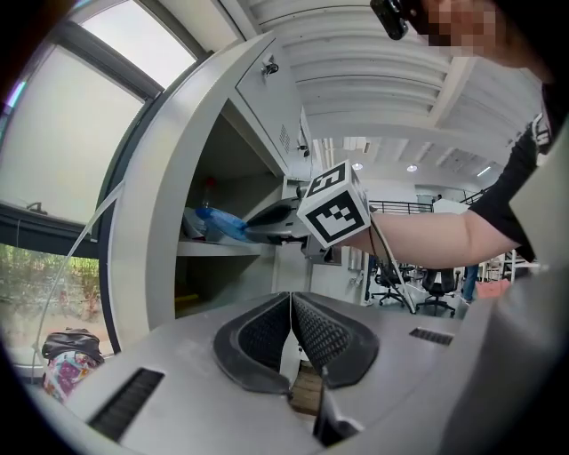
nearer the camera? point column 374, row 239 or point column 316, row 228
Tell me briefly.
Point column 316, row 228 is nearer the lens.
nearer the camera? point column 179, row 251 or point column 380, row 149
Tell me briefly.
Point column 179, row 251 is nearer the lens.
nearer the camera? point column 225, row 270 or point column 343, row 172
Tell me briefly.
Point column 343, row 172 is nearer the lens.
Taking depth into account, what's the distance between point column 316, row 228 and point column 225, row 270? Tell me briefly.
About 36.6 cm, straight-line.
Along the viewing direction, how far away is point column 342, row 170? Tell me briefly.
It's 14.4 cm away.
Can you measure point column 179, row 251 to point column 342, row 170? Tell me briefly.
23.1 cm or so.
